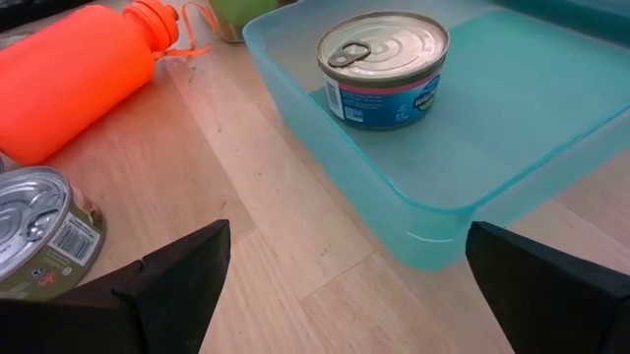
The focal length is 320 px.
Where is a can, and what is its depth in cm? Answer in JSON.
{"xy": [381, 67], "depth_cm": 19.5}
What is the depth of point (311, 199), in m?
0.194
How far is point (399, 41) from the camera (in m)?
0.208
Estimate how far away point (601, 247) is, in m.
0.150
